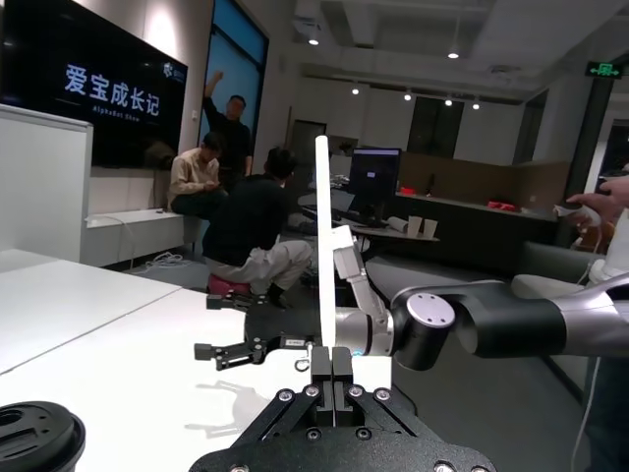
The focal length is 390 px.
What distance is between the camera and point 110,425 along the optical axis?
0.463 metres

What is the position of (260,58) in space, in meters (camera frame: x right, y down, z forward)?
(-0.671, -2.288, 4.903)

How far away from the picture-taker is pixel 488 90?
18.482 feet

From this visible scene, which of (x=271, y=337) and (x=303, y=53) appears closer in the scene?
(x=271, y=337)

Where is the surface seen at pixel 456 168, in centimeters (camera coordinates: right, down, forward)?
(213.5, -104.0, 576.4)

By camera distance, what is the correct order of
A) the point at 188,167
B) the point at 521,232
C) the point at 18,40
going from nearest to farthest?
the point at 18,40 < the point at 188,167 < the point at 521,232

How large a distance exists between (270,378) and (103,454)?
0.258 m

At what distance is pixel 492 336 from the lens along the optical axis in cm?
46.4

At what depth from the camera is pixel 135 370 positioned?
58.2 cm

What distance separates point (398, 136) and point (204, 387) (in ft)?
19.404

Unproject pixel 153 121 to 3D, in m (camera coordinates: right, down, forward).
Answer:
(-1.290, -0.943, 3.105)

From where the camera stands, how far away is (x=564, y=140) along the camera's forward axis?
4.728 m

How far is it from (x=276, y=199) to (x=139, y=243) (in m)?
1.337

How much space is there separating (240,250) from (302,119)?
4.583 m

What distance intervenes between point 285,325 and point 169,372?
247mm

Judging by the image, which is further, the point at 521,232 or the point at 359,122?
the point at 359,122

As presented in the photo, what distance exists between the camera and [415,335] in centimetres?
45.5

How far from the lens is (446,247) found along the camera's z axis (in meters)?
4.550

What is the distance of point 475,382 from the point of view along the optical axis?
2.085 m

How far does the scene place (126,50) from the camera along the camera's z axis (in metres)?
2.686

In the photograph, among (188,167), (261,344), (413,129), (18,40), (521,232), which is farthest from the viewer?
(413,129)

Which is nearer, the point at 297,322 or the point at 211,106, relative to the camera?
the point at 297,322

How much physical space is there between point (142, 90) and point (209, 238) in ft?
4.937
